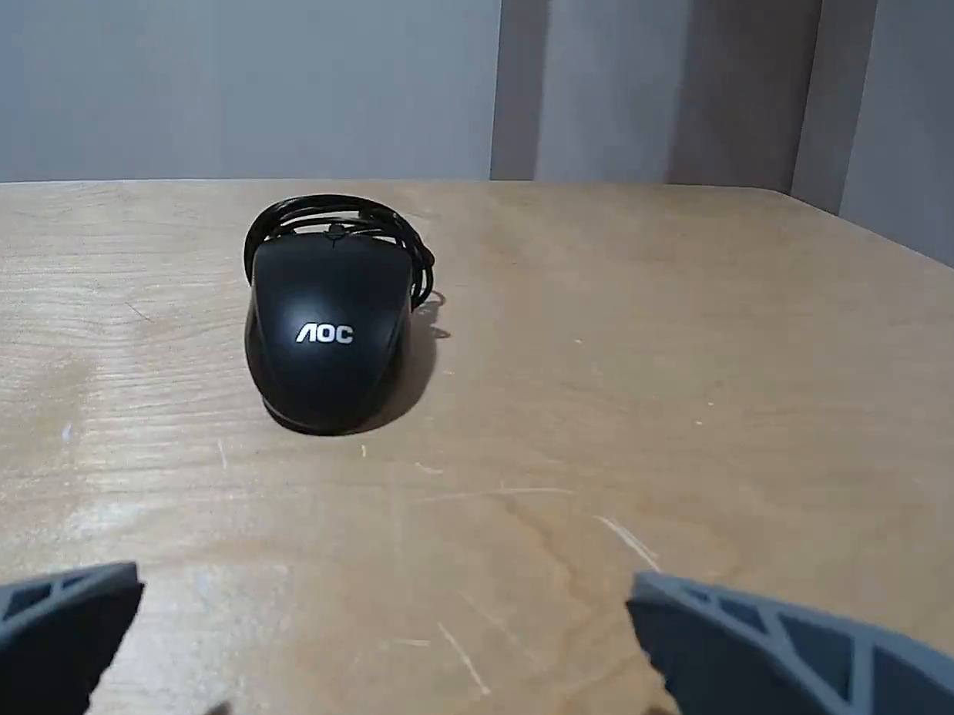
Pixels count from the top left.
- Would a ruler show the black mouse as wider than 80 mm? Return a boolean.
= false
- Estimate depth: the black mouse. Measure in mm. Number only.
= 252
